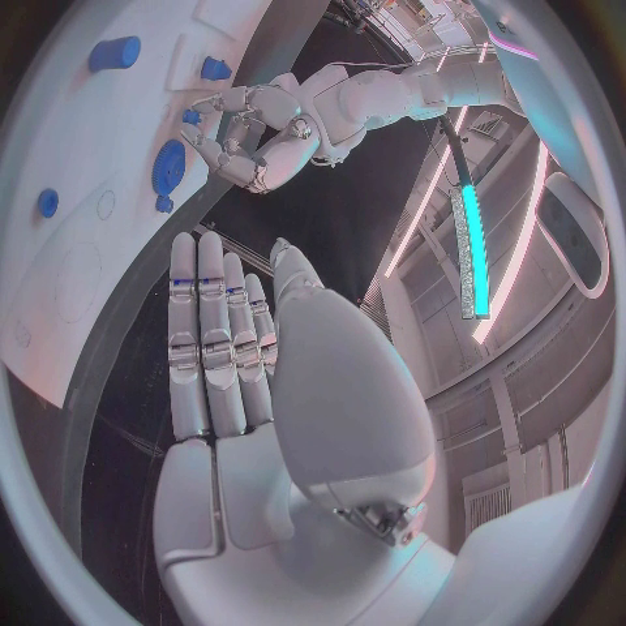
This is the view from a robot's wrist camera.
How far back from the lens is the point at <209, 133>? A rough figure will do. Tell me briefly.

Its depth is about 21 cm.

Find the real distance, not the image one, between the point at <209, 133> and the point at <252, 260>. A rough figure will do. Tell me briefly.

roughly 89 cm

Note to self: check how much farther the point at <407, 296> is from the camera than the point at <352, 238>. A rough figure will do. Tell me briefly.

About 155 cm.

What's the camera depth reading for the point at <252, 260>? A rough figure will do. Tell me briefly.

Its depth is about 108 cm.

